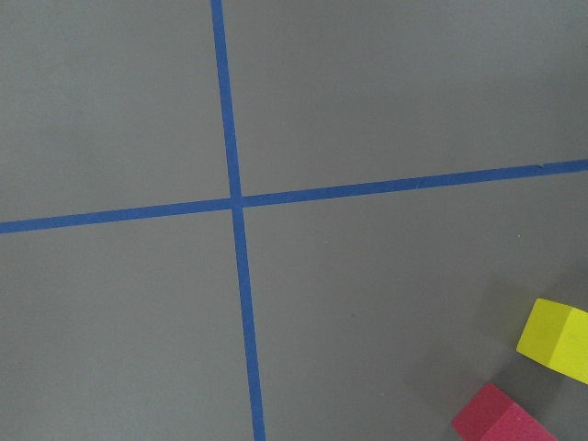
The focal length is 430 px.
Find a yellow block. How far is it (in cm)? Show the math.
Pixel: (554, 339)
Endpoints: (551, 368), (575, 307)
Span in the image = √((575 - 551)² + (368 - 307)²) = 66 px
Real span ≈ 4.9 cm
Depth = focal length · real span / span in the image = 430 · 4.9 / 66 = 31.9 cm
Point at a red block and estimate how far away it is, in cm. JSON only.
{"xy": [491, 417], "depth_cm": 33.0}
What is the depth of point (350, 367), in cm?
37.3
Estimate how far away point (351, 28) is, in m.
0.383
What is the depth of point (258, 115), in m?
0.384
